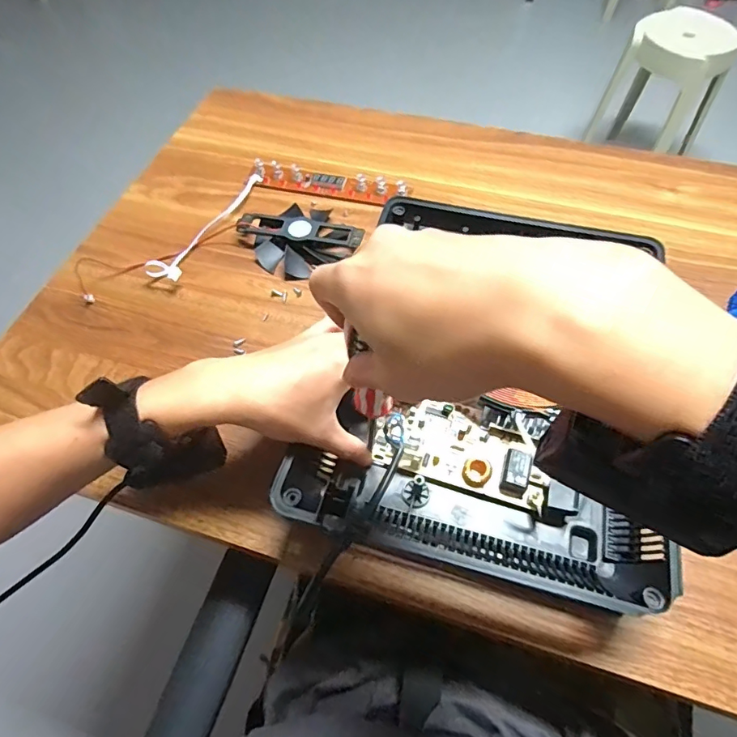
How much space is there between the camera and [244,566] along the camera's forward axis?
0.452 meters

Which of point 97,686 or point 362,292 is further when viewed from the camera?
point 97,686

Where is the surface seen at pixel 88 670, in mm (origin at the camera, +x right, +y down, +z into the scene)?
(-329, 355, 573)

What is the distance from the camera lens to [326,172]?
23.57 inches

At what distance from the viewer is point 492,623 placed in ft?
1.169

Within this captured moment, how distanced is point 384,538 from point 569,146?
1.788 feet

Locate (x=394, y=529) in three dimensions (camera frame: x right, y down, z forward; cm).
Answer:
(1.9, 12.2, 36.7)

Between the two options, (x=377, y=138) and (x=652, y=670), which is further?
(x=377, y=138)

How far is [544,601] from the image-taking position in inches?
14.10

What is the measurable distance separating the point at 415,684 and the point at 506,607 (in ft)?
0.362

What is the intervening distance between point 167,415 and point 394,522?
0.597 feet

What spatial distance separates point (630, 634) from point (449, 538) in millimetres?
141

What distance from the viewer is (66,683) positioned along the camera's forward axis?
55.6 centimetres

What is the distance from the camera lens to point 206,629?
42.9cm

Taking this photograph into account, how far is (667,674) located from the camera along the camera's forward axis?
13.05 inches

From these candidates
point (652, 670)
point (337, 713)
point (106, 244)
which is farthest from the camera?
point (106, 244)

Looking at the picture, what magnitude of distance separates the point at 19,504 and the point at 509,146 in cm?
62.8

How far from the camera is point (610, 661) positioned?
0.337 metres

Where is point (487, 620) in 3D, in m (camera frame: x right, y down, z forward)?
(0.087, 0.185, 0.356)

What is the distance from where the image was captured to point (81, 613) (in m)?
0.564

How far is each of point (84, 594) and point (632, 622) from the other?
0.566 meters

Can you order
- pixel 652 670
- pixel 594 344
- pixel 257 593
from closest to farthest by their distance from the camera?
1. pixel 594 344
2. pixel 652 670
3. pixel 257 593

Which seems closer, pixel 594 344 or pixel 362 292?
pixel 594 344
